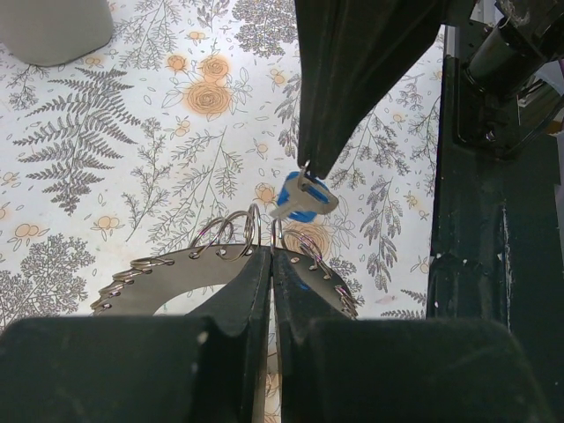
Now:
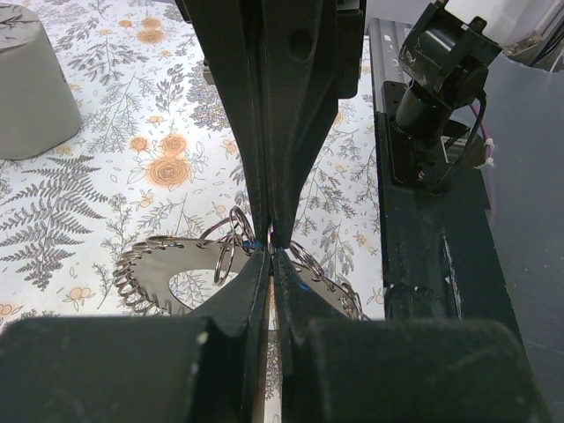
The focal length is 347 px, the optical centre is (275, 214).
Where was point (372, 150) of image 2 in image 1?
[436, 100]
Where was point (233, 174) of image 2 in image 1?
[279, 110]
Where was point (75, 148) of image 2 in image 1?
[106, 60]
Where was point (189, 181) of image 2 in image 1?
[230, 112]
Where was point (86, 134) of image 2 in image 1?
[119, 44]
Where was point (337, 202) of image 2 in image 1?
[390, 155]
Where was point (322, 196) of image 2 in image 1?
[374, 146]
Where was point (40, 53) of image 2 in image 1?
out of view
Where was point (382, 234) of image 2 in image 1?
[436, 198]
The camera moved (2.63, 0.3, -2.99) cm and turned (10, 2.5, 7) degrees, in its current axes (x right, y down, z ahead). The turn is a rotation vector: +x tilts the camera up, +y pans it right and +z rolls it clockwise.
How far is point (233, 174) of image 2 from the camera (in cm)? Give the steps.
Same point in image 1: (279, 110)
Lens distortion: small
Corrected for the turn = (279, 110) rotated by (-10, -2.5, -7) degrees = (255, 174)
Parallax in x = 255 - 233 = 22 px
Pixels from centre = 255 - 275 = -20 px
Depth = (focal length · move right - pixels from centre · move ahead) / parallax = (347 · 2.63 - (-20) · (-2.99)) / 22 = (912.61 - 59.8) / 22 = 852.81 / 22 = 38.8 cm
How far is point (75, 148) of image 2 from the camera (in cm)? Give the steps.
Same point in image 1: (106, 60)
Lens distortion: small
Corrected for the turn = (106, 60) rotated by (-10, -2.5, -7) degrees = (83, 147)
Parallax in x = 83 - 75 = 8 px, too small to triangulate
Depth ≈ 38.4 cm
